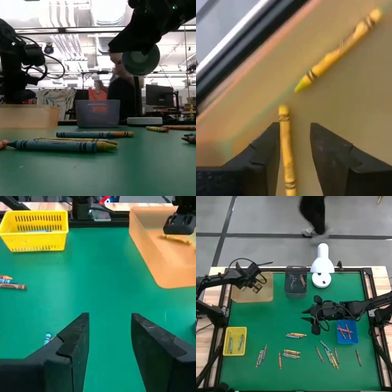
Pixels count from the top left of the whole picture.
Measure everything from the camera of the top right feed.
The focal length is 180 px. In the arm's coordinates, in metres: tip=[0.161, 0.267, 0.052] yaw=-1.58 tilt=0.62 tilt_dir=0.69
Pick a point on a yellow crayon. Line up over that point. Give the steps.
Yellow crayon: at (287, 152)
Spot straight below the gripper: (315, 126)
Offset right in the image ~ -0.025 m
Offset up in the image ~ -0.023 m
Image right, in the arm's axes = (cos(yaw), sin(yaw)) = (cos(-1.58), sin(-1.58)) = (-0.009, -1.000)
Image up, in the arm's axes = (-sin(yaw), cos(yaw)) = (1.000, -0.009)
Move = offset right * image right + offset up * image up = -0.025 * (-0.009, -1.000) + (-0.023) * (1.000, -0.009) = (-0.023, 0.025) m
Target = tip + move = (0.161, 0.267) + (-0.023, 0.025) = (0.138, 0.292) m
Length of the move = sqrt((-0.023)**2 + 0.025**2) = 0.034 m
Lined up to begin with (within 0.02 m)? 0.034 >= 0.02, so no
